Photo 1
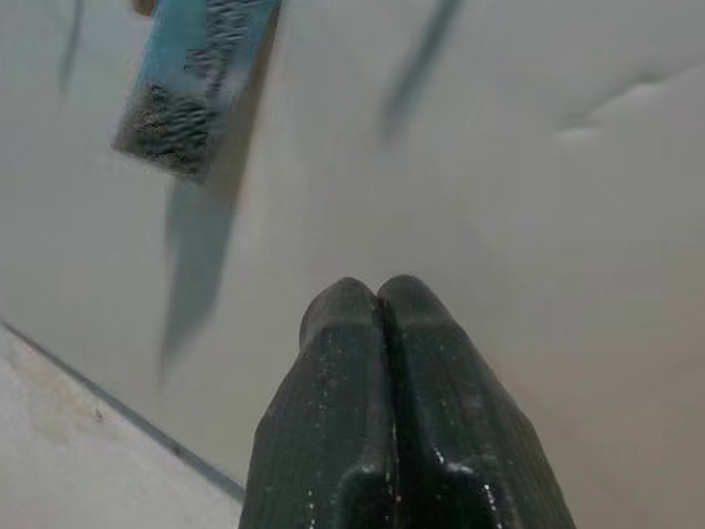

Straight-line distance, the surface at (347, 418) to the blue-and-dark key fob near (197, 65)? 3.3 in
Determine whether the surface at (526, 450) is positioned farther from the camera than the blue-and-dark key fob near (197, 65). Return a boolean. false
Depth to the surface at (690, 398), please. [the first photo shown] 3.1 in
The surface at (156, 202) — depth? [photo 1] 5.6 in
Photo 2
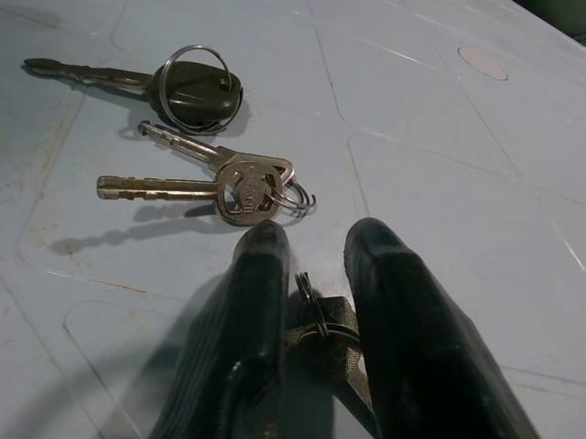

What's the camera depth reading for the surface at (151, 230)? 4.3 in
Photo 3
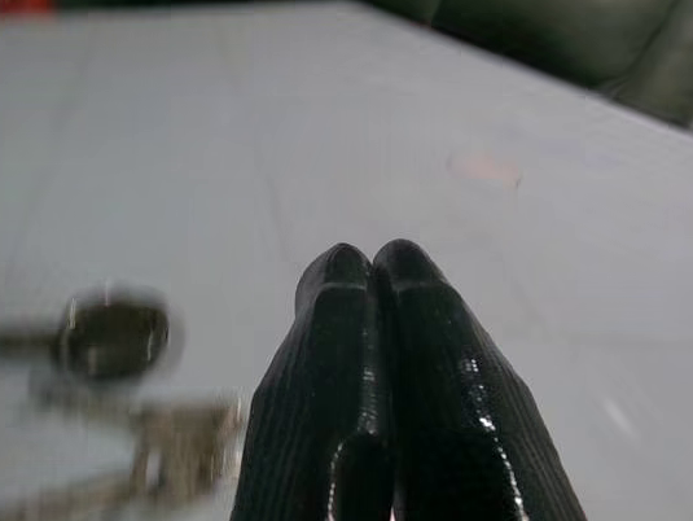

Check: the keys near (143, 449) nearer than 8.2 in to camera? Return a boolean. true
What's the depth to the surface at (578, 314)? 10.0 in
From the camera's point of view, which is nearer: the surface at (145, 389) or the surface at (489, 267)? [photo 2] the surface at (145, 389)
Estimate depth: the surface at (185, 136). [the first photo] 4.5 in
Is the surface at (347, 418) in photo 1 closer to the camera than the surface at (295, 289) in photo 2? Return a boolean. true
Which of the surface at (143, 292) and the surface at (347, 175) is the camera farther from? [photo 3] the surface at (347, 175)
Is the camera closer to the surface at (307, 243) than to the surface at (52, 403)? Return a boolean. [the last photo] false
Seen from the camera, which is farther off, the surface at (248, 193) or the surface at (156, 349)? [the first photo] the surface at (156, 349)
